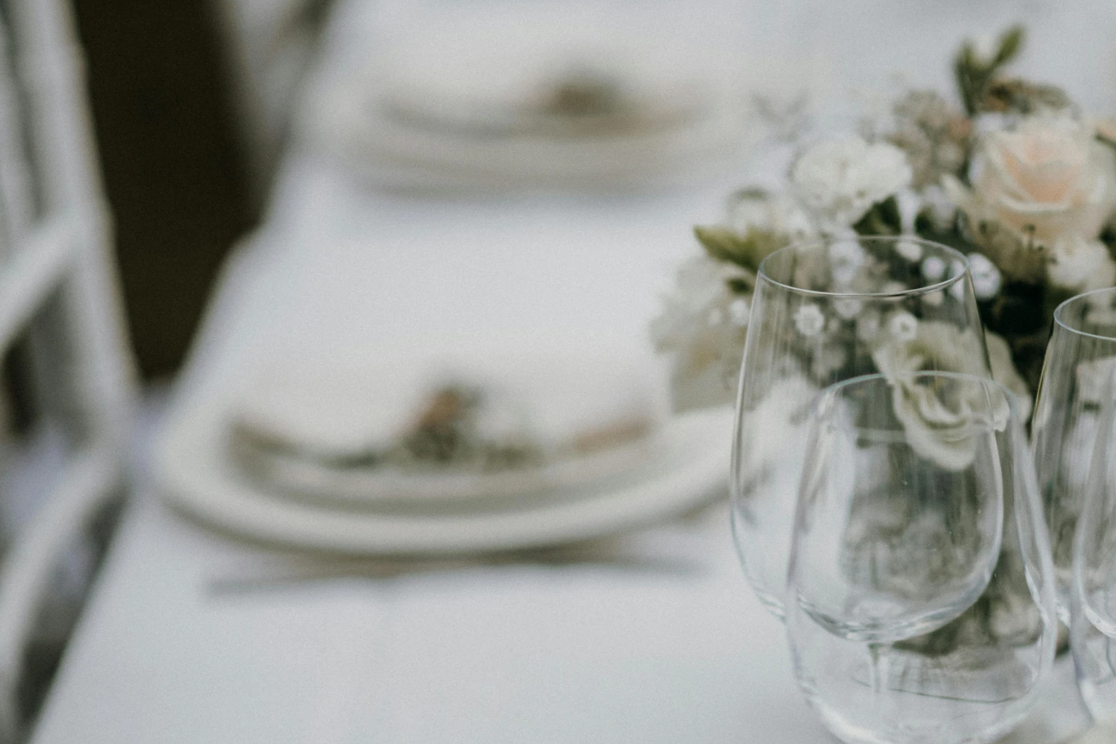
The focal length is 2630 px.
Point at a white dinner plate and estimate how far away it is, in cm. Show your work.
Pixel: (434, 533)
Endpoints: (162, 492), (721, 492)
Apparent span = 721 − 162 = 559 px
Actual span ≈ 27.2 cm
Distance from the camera = focal length × actual span / apparent span = 2630 × 27.2 / 559 = 128.0 cm
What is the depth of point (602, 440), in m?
1.295
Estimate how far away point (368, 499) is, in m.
1.274
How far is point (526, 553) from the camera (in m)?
1.262
